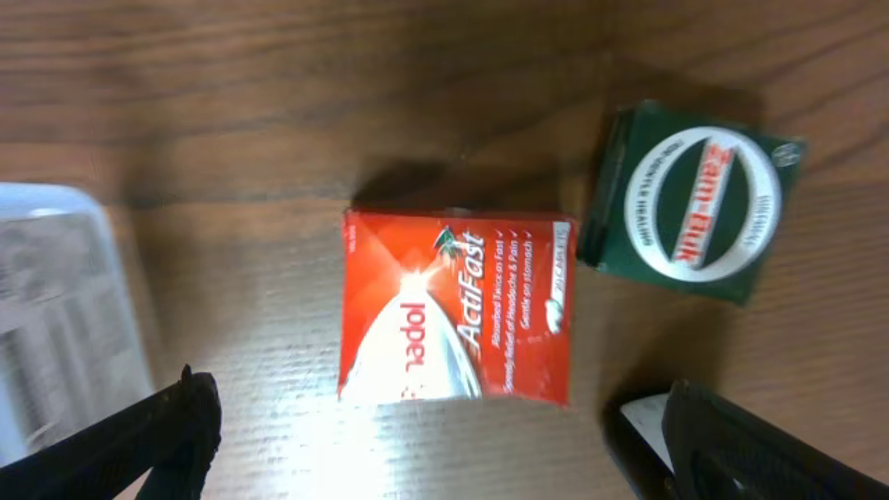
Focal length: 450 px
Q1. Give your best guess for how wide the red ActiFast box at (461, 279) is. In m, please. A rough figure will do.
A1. 0.08 m

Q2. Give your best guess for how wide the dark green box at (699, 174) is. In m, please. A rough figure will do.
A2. 0.06 m

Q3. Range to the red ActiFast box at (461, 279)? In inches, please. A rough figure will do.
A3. 6 in

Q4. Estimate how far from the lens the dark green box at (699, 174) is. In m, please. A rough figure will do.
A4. 0.16 m

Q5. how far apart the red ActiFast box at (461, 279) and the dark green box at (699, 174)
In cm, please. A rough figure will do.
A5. 9 cm

